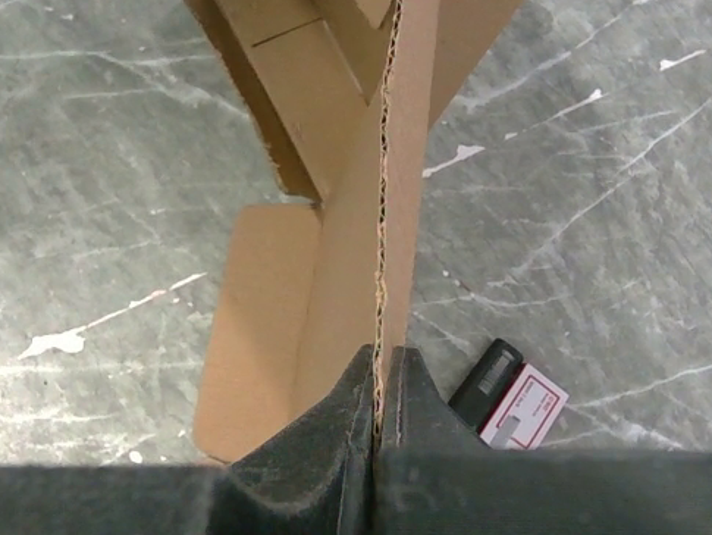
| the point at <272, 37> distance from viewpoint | 448 mm |
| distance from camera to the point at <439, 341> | 429 mm |
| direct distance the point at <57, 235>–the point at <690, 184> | 455 mm |
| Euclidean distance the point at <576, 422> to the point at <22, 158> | 401 mm |
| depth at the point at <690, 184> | 480 mm |
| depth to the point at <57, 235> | 411 mm |
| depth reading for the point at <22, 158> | 417 mm |
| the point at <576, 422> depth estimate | 430 mm |
